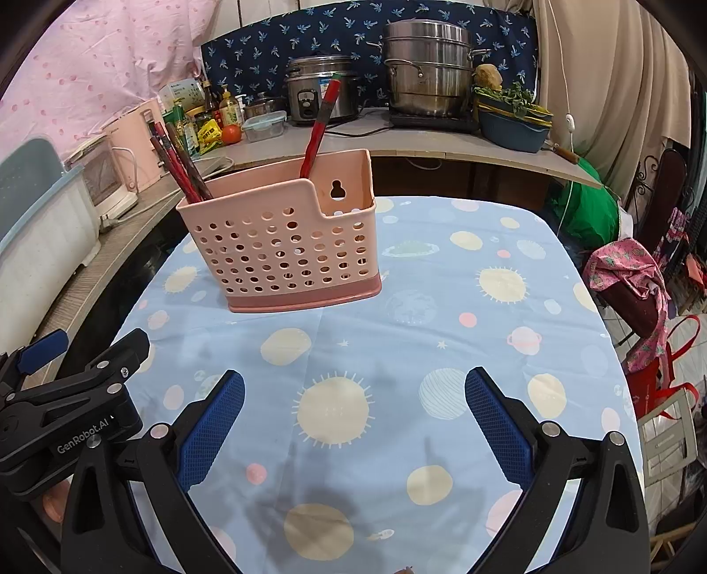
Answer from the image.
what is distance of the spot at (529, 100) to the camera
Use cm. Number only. 47.6
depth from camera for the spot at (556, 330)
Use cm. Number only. 24.4
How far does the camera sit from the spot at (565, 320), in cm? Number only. 25.0
